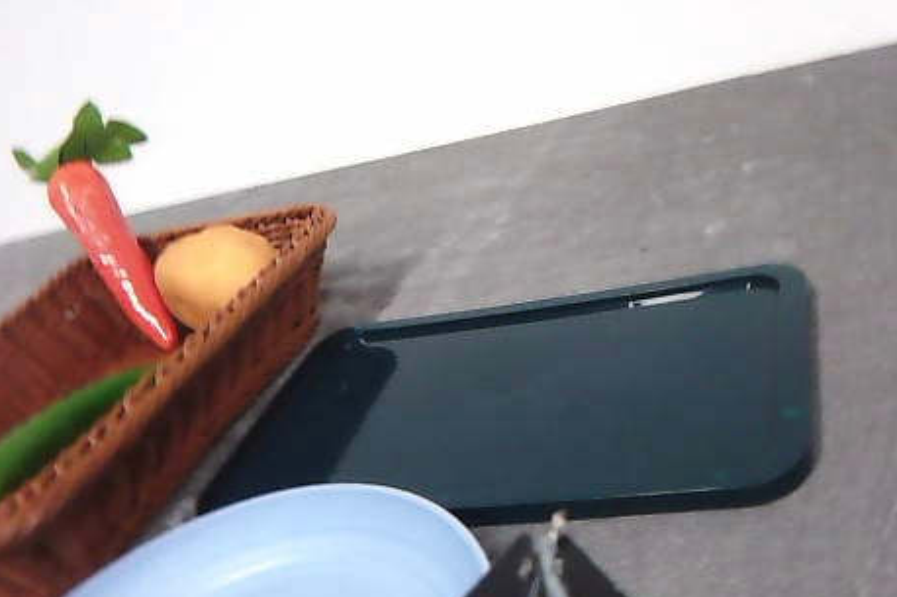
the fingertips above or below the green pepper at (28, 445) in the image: Below.
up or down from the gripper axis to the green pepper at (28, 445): Down.
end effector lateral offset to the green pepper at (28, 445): 24.3 cm left.
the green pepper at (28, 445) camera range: 42.0 cm.
